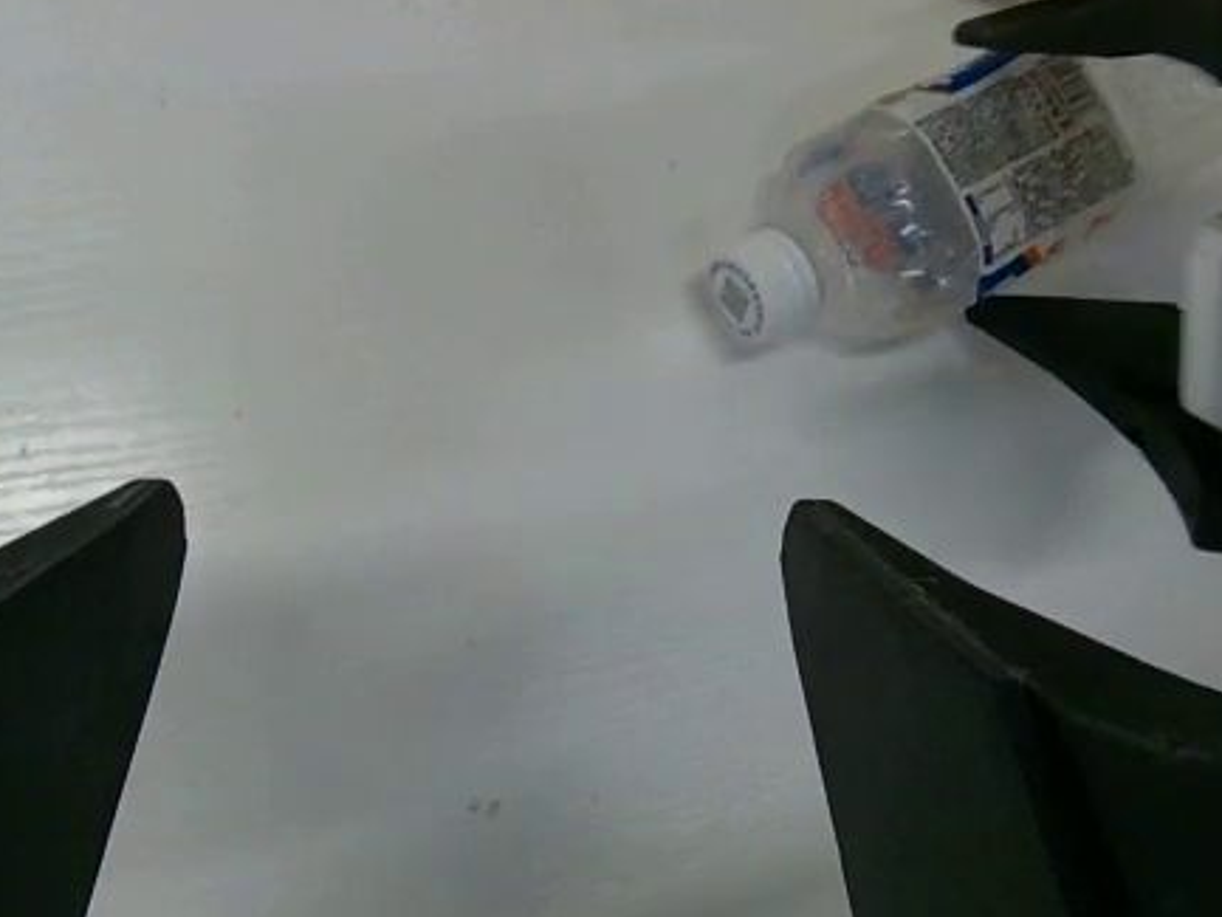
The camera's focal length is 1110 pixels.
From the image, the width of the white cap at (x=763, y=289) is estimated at 3.0 cm.
